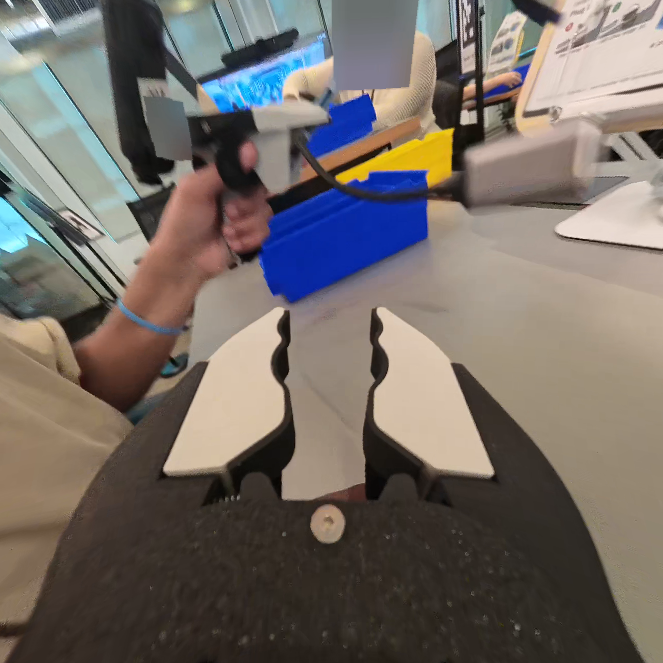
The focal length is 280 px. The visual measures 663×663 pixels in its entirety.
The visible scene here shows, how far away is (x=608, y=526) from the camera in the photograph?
0.452ft

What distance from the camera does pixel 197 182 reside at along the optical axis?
0.798ft

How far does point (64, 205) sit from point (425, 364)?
566.2cm

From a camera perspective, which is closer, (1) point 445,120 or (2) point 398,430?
(2) point 398,430

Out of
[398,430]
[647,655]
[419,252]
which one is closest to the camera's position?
[398,430]

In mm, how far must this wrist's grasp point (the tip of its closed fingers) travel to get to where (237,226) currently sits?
188

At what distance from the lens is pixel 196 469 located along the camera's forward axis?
6.2 centimetres

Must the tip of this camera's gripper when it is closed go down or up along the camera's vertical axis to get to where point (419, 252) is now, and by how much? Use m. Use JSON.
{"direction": "up", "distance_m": 0.117}

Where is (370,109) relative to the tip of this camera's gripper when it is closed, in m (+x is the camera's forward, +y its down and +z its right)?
(0.749, -0.703, 0.126)

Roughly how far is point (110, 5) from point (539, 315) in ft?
1.350

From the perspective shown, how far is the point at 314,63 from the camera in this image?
3.283 m

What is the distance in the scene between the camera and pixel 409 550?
4.6cm

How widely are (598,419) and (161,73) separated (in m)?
0.415

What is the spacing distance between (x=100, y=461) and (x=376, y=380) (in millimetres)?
289

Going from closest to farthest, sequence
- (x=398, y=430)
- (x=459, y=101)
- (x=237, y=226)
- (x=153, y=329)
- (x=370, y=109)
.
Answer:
(x=398, y=430), (x=237, y=226), (x=153, y=329), (x=370, y=109), (x=459, y=101)

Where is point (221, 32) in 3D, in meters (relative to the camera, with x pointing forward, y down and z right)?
(3.675, -3.954, -1.449)

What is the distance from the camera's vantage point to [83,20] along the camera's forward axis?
9.297 ft

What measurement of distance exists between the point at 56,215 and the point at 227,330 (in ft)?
5.621

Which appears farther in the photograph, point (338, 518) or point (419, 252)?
point (419, 252)

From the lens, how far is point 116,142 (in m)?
3.866

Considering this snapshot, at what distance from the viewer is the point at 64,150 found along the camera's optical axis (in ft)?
12.282

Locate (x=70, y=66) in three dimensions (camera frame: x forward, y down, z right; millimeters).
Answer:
(3427, -3269, -3214)

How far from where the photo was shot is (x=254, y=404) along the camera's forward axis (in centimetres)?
7.7

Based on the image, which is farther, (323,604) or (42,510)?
(42,510)

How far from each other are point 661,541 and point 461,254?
0.338 m

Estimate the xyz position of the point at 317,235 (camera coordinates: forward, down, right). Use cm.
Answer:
(41.0, -14.1, -2.1)

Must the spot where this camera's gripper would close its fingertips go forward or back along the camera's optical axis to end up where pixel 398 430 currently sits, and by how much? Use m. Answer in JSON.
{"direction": "back", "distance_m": 0.073}
